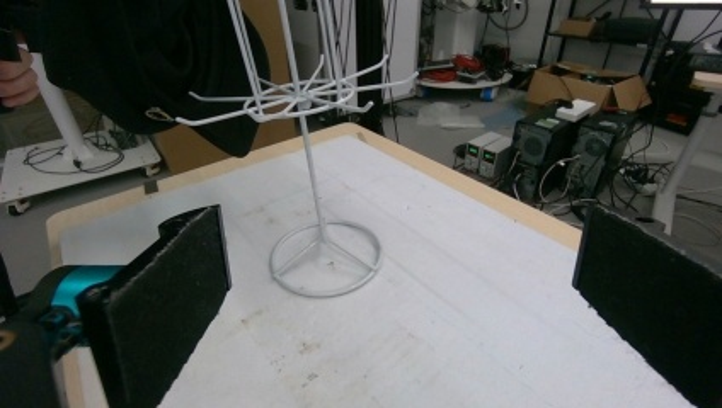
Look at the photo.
<question>distance camera point (646, 128)</question>
<answer>2.33 metres.</answer>
<question>distance camera point (67, 147)</question>
<answer>2.11 metres.</answer>
<question>distance camera point (70, 184)</question>
<answer>1.89 metres.</answer>
<question>distance camera point (457, 215)</question>
<answer>0.52 metres.</answer>
<question>distance camera point (302, 150)</question>
<answer>0.71 metres.</answer>
<question>distance camera point (673, 39)</question>
<answer>2.51 metres.</answer>
<question>Please report the distance between the lens and point (482, 38).</question>
<answer>3.52 metres.</answer>
